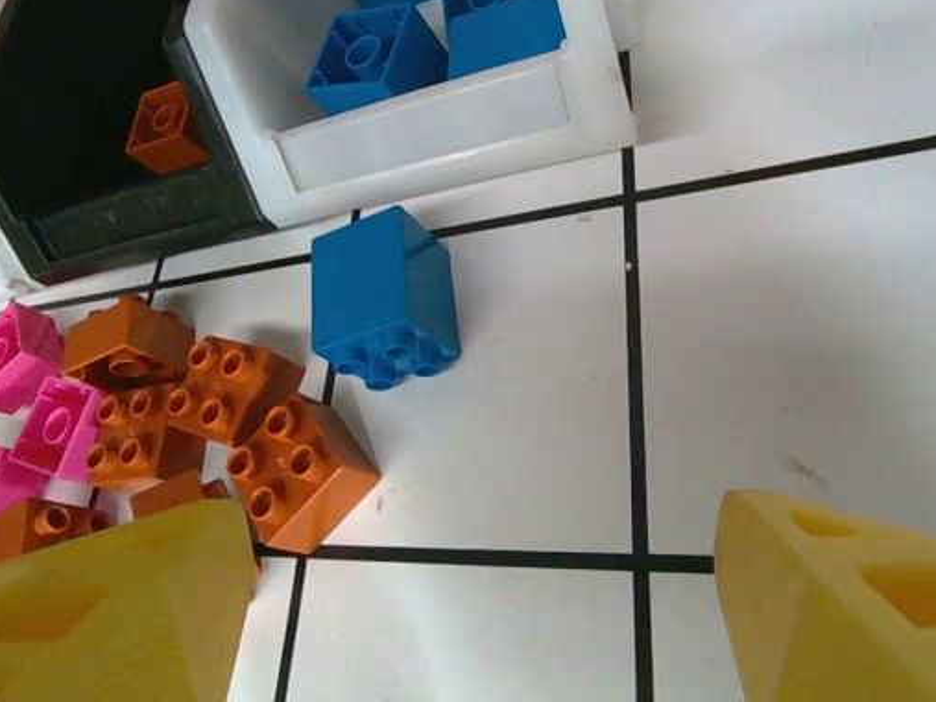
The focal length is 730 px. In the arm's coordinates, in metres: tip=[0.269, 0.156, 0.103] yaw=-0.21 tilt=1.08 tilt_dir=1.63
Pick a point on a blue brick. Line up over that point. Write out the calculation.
Blue brick: at (384, 296)
Where the gripper would land: (666, 609)
Gap right in the image ~ -0.057 m
Gap up in the image ~ 0.079 m
Image right, in the arm's axes = (cos(yaw), sin(yaw)) = (cos(-0.21), sin(-0.21)) = (0.978, -0.208)
Image up, in the arm's axes = (-sin(yaw), cos(yaw)) = (0.208, 0.978)
Move = gap right * image right + gap up * image up = -0.057 * (0.978, -0.208) + 0.079 * (0.208, 0.978) = (-0.039, 0.089) m
Target = tip + move = (0.269, 0.156) + (-0.039, 0.089) = (0.230, 0.245) m
Distance to move = sqrt((-0.039)**2 + 0.089**2) = 0.097 m
Already lined up (within 0.02 m)? 0.097 >= 0.02, so no
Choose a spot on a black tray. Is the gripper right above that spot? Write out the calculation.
Black tray: at (76, 56)
Where the gripper would land: (666, 609)
Gap right in the image ~ -0.204 m
Gap up in the image ~ 0.223 m
Image right, in the arm's axes = (cos(yaw), sin(yaw)) = (cos(-0.21), sin(-0.21)) = (0.978, -0.208)
Image up, in the arm's axes = (-sin(yaw), cos(yaw)) = (0.208, 0.978)
Move = gap right * image right + gap up * image up = -0.204 * (0.978, -0.208) + 0.223 * (0.208, 0.978) = (-0.153, 0.261) m
Target = tip + move = (0.269, 0.156) + (-0.153, 0.261) = (0.116, 0.417) m
Distance to move = sqrt((-0.153)**2 + 0.261**2) = 0.303 m
Lined up (within 0.02 m)? 0.303 >= 0.02, so no
